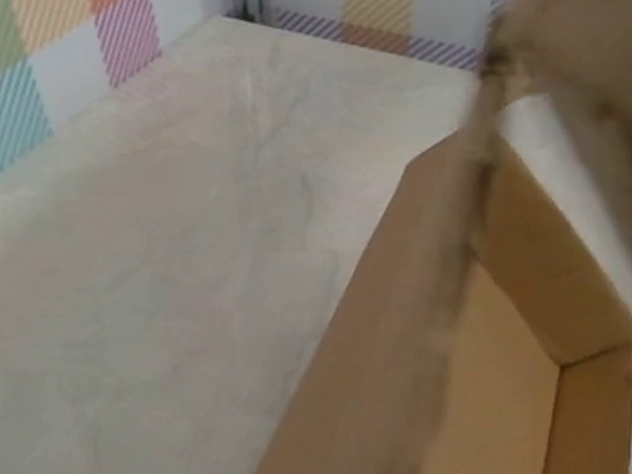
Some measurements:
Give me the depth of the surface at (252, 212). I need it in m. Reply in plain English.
Its depth is about 0.574 m.
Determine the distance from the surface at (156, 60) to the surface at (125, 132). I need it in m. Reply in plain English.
That's roughly 0.141 m.
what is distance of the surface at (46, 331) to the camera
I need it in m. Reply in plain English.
Maybe 0.478 m.
